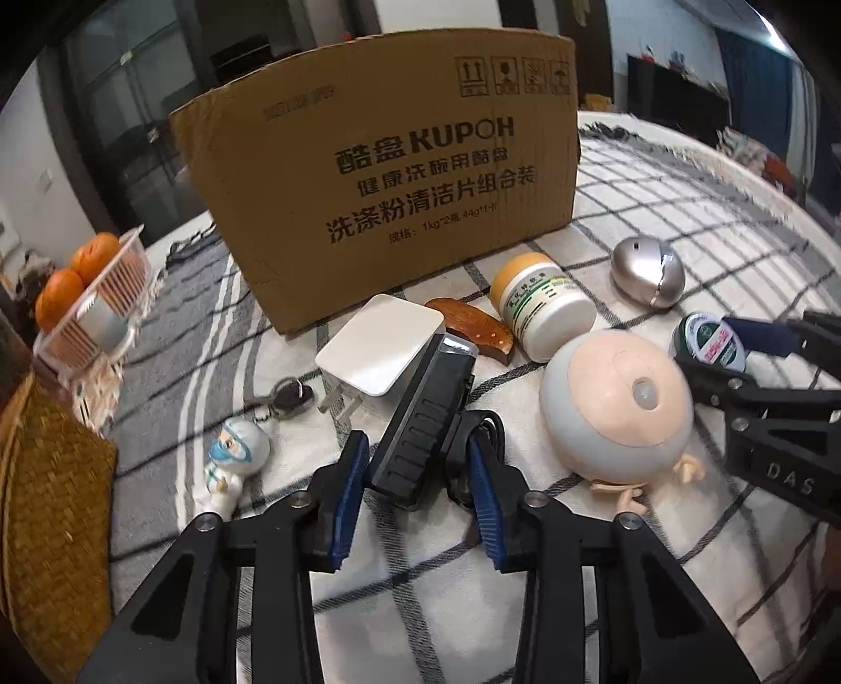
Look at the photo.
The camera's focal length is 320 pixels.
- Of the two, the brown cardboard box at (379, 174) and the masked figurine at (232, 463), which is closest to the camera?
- From the camera's viewpoint, the closer of the brown cardboard box at (379, 174) and the masked figurine at (232, 463) is the masked figurine.
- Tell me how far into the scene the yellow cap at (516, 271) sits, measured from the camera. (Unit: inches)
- From the viewpoint of this photo, the yellow cap at (516, 271) is 5.5 in away.
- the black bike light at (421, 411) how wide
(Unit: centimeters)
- The estimated width of the black bike light at (421, 411) is 2.0 cm.
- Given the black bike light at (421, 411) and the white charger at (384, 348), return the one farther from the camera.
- From the camera's viewpoint, the farther of the black bike light at (421, 411) and the white charger at (384, 348) is the white charger.
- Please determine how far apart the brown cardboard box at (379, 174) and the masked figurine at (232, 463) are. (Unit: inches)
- The distance from the brown cardboard box at (379, 174) to the masked figurine at (232, 463) is 6.0 in.
